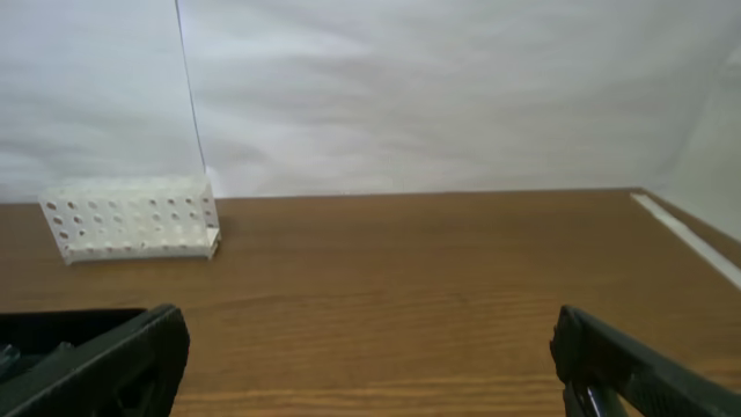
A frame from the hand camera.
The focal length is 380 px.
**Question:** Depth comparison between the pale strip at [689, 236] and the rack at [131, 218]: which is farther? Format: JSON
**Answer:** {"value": "pale strip"}

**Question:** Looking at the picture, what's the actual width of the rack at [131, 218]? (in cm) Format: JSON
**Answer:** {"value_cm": 9.9}

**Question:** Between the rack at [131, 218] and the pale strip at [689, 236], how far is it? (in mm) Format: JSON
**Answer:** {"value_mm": 739}

